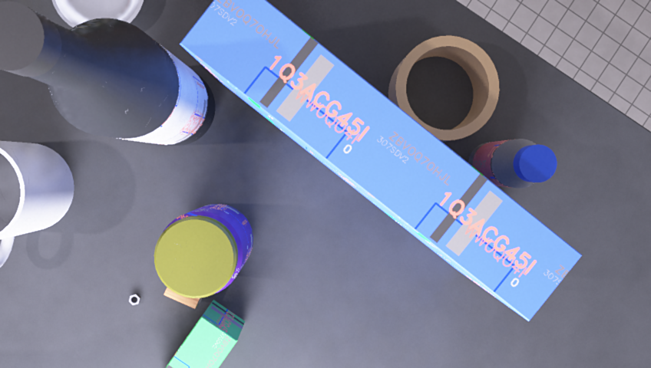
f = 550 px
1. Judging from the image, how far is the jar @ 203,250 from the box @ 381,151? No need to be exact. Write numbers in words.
Seventeen centimetres
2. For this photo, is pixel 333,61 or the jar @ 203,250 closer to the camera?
Pixel 333,61
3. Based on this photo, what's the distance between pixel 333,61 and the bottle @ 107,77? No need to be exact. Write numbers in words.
Fourteen centimetres
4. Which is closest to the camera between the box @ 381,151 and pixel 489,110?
The box @ 381,151
